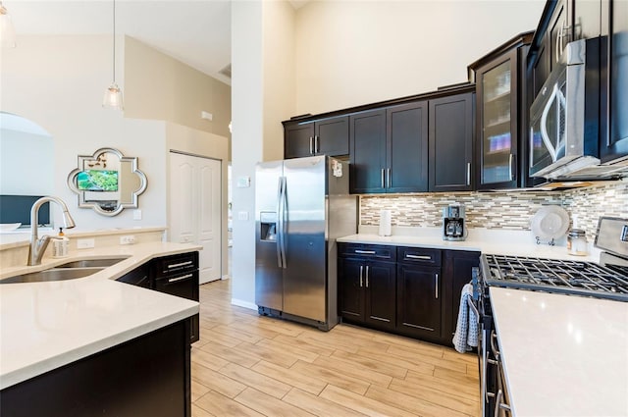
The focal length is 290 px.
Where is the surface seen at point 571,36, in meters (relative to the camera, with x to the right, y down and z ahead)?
(1.28, -0.85, 1.41)

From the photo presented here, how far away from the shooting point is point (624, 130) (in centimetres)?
97

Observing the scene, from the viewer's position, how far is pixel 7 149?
6.00 meters

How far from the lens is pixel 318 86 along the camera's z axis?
4.08 metres

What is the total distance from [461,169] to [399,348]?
1.80m

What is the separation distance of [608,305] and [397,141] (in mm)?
2316

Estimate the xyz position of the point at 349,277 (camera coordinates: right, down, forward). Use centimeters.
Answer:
(39, 74, 309)

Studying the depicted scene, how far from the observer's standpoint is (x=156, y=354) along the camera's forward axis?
3.30 feet

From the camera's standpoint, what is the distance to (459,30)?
3.16 meters

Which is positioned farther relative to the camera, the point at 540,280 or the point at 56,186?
the point at 56,186

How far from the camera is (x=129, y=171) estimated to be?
4270 mm

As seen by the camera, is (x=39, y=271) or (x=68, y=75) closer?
(x=39, y=271)

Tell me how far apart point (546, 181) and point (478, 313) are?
3.92 ft

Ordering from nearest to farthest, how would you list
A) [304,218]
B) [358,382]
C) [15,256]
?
[15,256] < [358,382] < [304,218]

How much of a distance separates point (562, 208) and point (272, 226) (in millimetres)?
2842

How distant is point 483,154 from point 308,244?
73.7 inches

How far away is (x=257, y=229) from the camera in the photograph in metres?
3.39

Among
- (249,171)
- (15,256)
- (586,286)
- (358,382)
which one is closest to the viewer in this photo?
(586,286)

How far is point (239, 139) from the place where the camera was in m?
3.72

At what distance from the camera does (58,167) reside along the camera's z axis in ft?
13.3

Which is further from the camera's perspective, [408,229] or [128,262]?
[408,229]

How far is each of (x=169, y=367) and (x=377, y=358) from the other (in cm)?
187

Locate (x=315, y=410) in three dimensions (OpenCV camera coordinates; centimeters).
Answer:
(1, 128, 181)
